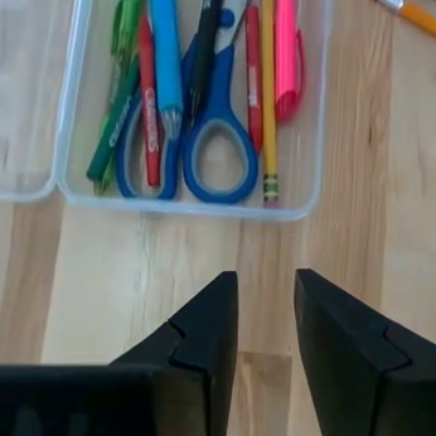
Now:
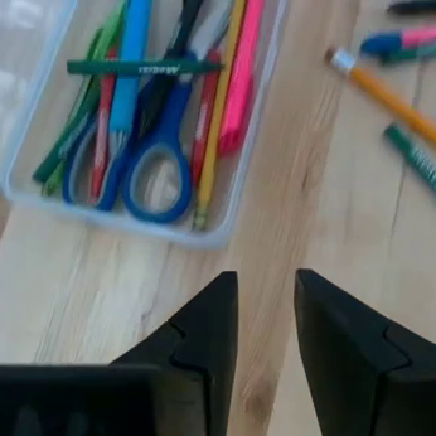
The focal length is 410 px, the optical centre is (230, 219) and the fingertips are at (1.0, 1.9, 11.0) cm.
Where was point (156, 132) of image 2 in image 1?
[208, 105]
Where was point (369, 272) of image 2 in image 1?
out of view
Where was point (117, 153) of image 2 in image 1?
[173, 134]
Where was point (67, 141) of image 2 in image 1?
[115, 129]
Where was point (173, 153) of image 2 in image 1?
[229, 125]
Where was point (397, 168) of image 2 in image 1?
out of view
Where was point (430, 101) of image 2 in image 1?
out of view
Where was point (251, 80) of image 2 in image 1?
[298, 32]
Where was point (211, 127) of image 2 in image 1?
[264, 91]
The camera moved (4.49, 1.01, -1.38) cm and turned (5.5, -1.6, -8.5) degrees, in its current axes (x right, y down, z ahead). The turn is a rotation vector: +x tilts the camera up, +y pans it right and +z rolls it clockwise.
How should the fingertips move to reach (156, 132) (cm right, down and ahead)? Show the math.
In image 1: (208, 105)
Lens distortion: small
Corrected for the turn = (208, 105) rotated by (-5.5, 1.6, 8.5) degrees = (234, 145)
Disparity in x = 234 - 156 = 78 px
Pixels from centre = 234 - 230 = 4 px
Depth = (focal length · move right - pixels from centre · move ahead) / disparity = (410 · 4.49 - 4 · (-1.38)) / 78 = (1840.9 - (-5.52)) / 78 = 1846.42 / 78 = 23.7 cm
Right of the camera = (x - centre x) · depth / focal length = (156 - 230) · 23.7 / 410 = -4.3 cm
Down from the camera = (y - centre y) · depth / focal length = (132 - 219) · 23.7 / 410 = -5.0 cm
From the fingertips = (right, down, depth) - fingertips = (-4.3, -5.0, 23.7) - (1.0, 1.9, 11.0) = (-5.3, -6.9, 12.7) cm
Would the fingertips close on that exact spot? no
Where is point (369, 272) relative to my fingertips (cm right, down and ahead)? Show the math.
In image 1: out of view, so can't triangulate
Depth by eye ≈ 22.5 cm
Right of the camera = (x - centre x) · depth / focal length = (369 - 230) · 22.5 / 410 = 7.6 cm
Down from the camera = (y - centre y) · depth / focal length = (272 - 219) · 22.5 / 410 = 2.9 cm
From the fingertips = (right, down, depth) - fingertips = (7.6, 2.9, 22.5) - (1.0, 1.9, 11.0) = (6.6, 1.0, 11.5) cm
Would the fingertips close on that exact spot? no
